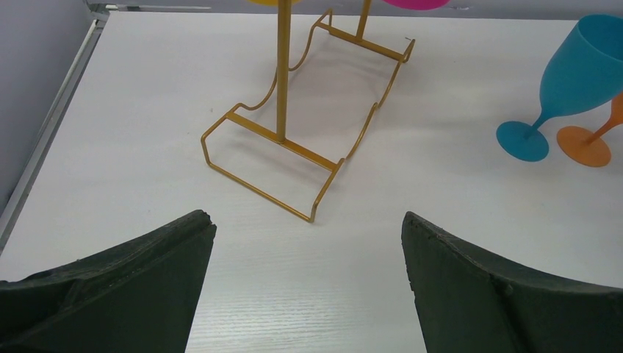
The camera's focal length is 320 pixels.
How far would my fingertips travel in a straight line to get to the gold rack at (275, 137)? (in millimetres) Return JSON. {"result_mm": 232}
